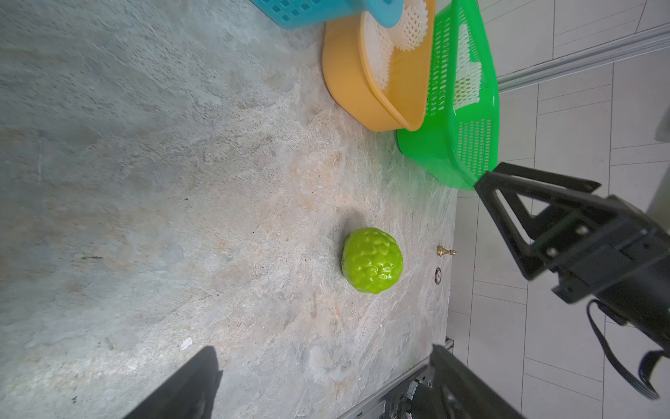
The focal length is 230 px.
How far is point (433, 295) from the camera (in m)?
0.56
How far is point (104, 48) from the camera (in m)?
0.14
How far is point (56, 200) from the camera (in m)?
0.12
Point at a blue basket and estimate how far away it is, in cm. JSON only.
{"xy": [291, 13], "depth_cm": 19.6}
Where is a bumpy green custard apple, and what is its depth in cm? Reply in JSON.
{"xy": [371, 255], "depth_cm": 25.9}
